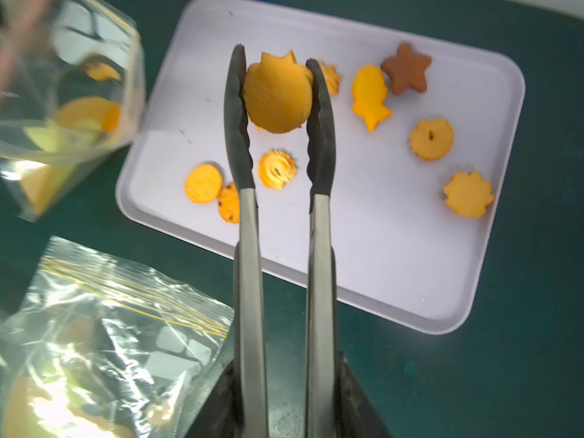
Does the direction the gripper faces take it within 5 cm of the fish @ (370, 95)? no
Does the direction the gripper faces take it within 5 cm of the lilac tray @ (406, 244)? no
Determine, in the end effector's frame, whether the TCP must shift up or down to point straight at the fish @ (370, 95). up
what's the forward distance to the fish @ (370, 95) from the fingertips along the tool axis 23.8 cm
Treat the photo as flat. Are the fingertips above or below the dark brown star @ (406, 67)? below
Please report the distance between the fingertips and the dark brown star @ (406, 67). 29.7 cm
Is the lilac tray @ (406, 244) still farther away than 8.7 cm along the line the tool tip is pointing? yes
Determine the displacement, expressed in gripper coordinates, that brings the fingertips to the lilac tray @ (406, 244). right 11.9 cm, then down 4.1 cm, then forward 16.6 cm
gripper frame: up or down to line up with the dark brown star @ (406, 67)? up
